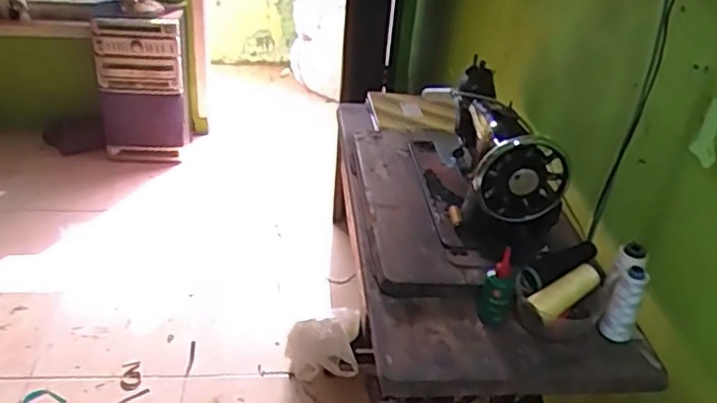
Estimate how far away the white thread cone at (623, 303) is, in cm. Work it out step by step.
Edge pixels: (633, 265), (612, 341)
True span: about 10.7 cm
Apparent span = sqrt((633 - 612)^2 + (341 - 265)^2) = 79 px
Focal length: about 650 px
Distance from the camera = focal length * true span / apparent span = 650 * 10.7 / 79 = 88.0 cm
